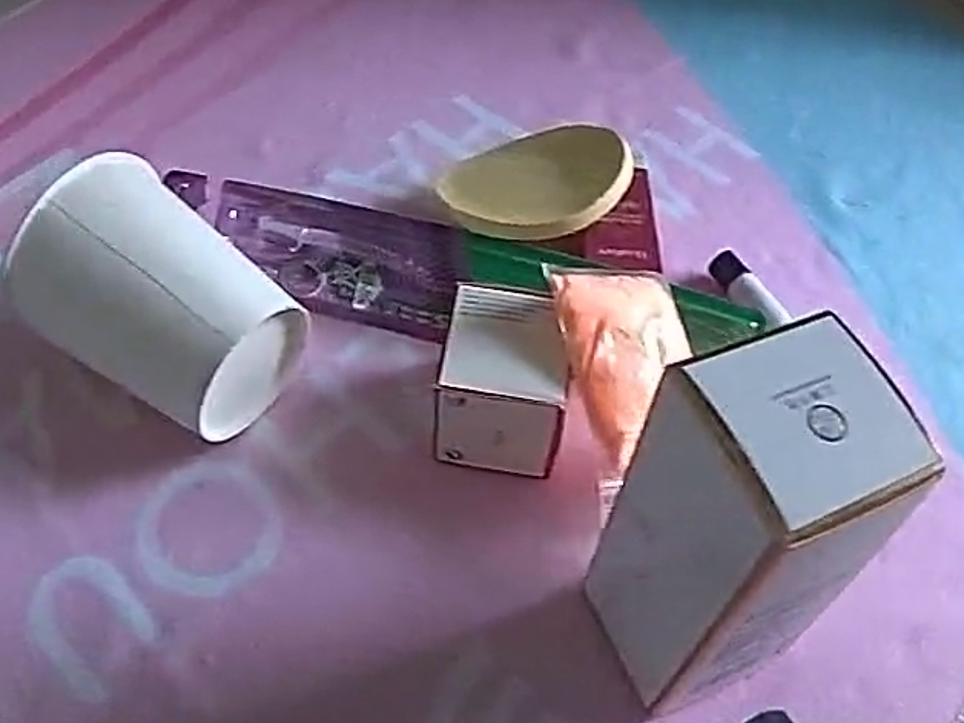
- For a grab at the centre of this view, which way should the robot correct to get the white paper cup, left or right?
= left
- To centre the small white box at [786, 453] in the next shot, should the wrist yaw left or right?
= right
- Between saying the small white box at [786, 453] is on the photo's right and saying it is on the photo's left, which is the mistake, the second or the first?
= the second
